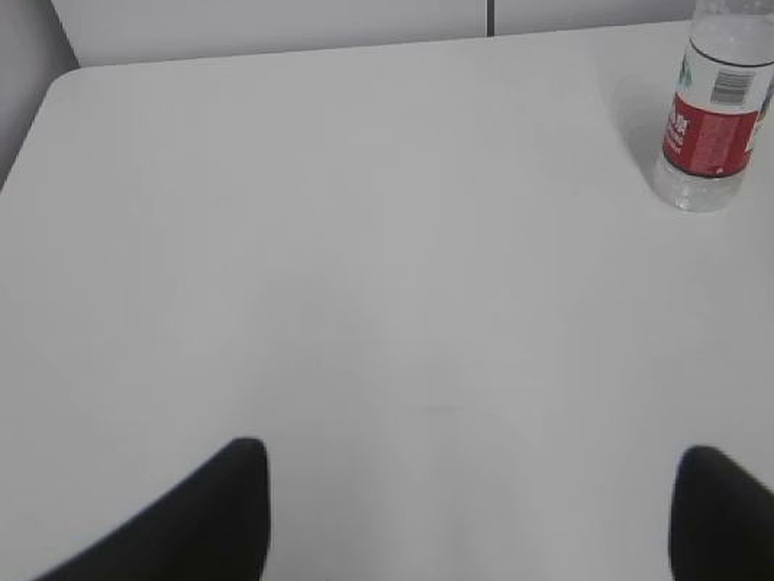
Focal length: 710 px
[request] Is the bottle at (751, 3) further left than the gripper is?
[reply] No
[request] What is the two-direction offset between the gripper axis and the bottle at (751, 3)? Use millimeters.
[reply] Right 159 millimeters; up 80 millimeters
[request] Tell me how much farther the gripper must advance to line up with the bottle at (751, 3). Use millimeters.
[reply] Roughly 344 millimeters
